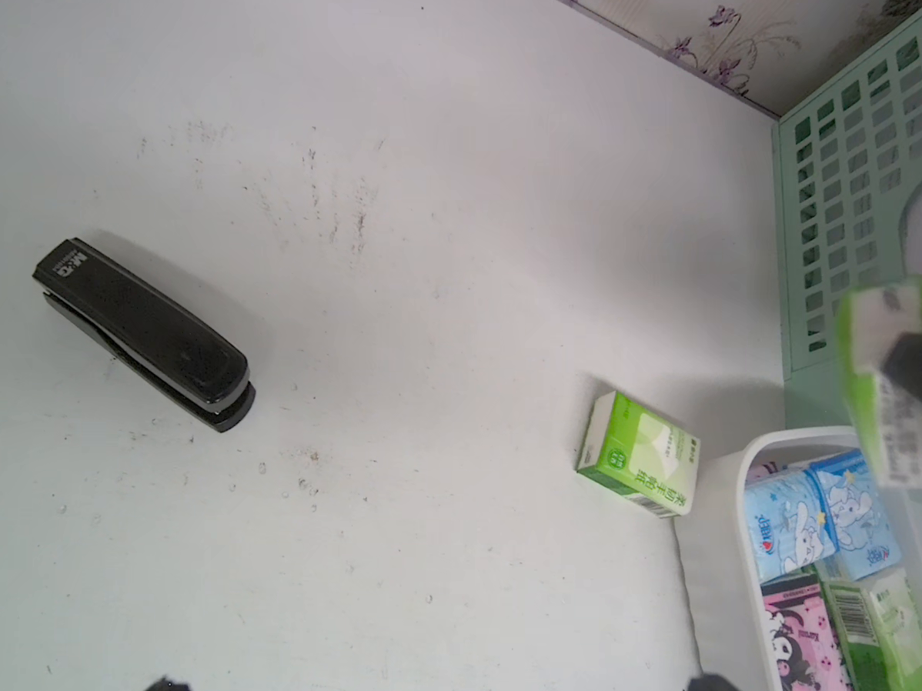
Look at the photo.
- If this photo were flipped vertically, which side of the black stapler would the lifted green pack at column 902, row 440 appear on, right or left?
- Right.
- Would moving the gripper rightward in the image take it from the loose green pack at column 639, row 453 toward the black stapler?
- No.
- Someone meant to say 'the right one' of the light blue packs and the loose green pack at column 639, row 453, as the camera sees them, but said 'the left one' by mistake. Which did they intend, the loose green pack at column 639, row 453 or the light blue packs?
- The light blue packs.
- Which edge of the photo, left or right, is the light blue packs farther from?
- Left.
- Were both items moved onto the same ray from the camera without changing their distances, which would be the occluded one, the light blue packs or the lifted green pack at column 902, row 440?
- The light blue packs.
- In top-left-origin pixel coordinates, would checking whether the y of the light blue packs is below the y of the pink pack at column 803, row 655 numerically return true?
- Yes.
